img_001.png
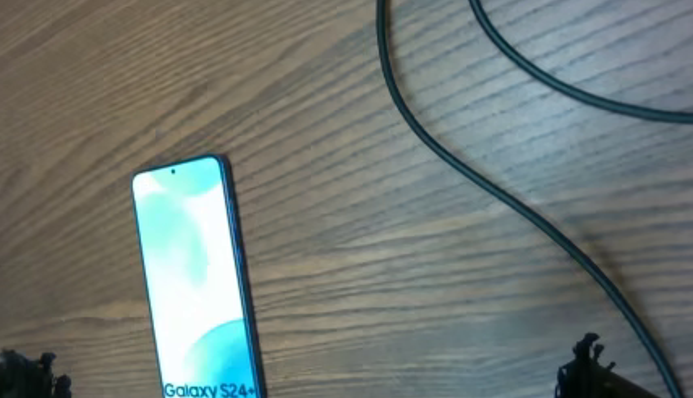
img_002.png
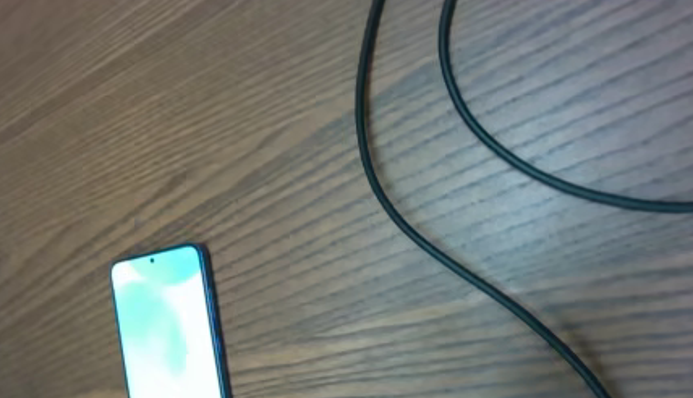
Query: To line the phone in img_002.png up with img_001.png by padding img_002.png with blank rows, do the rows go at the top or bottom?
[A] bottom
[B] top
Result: A
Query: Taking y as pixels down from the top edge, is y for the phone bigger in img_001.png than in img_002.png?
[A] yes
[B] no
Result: B
